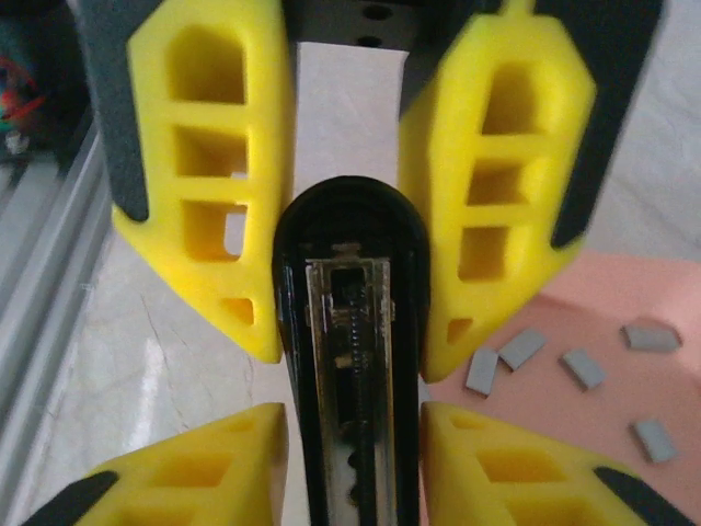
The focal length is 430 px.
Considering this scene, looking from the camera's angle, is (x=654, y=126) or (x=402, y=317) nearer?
(x=402, y=317)

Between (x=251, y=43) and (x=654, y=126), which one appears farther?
(x=654, y=126)

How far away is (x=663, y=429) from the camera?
7.99 inches

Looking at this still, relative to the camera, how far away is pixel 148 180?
63mm

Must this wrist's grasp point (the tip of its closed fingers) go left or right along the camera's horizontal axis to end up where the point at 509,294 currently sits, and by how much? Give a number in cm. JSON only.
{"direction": "right", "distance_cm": 2.7}

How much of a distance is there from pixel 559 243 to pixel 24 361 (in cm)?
25.6

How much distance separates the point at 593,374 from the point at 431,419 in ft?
0.573

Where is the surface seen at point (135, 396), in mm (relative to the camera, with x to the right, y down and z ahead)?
(-103, 65, 210)

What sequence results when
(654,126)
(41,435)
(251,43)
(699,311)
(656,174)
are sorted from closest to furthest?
(251,43)
(41,435)
(699,311)
(656,174)
(654,126)

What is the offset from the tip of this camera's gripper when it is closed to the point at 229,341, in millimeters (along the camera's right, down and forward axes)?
(-63, 6, 136)

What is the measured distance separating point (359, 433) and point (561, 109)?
0.060 metres

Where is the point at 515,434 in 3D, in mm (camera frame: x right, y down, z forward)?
(29, 29, 74)

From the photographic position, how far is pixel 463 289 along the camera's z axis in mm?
73

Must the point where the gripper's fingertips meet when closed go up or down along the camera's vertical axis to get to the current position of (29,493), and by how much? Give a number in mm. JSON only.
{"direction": "down", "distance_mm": 64}

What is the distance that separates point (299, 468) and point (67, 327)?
0.484ft

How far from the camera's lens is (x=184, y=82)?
0.202 feet

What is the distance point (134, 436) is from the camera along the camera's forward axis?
7.85 inches

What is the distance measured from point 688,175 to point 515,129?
0.339 m

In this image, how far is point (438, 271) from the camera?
0.235ft

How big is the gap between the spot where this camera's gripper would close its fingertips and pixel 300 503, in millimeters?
117

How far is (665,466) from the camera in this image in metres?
0.198

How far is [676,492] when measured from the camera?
190 millimetres

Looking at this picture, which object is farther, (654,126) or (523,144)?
(654,126)

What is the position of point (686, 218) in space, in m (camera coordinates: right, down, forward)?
(0.233, -0.031, 0.292)

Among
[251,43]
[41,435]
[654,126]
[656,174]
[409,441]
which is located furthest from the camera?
[654,126]

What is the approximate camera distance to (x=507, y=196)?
0.235 ft

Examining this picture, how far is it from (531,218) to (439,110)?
23 mm
